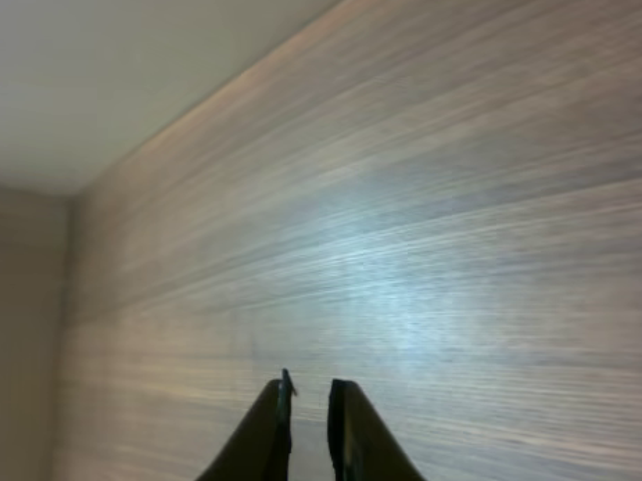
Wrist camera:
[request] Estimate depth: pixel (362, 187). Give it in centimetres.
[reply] roughly 37.8 centimetres
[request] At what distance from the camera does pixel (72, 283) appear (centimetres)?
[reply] roughly 88.1 centimetres
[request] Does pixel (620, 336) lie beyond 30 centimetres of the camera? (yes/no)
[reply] no
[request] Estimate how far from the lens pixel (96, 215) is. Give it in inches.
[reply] roughly 32.6 inches
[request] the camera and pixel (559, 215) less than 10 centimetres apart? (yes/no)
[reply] no
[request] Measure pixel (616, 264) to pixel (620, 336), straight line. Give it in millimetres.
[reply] roughly 38 millimetres
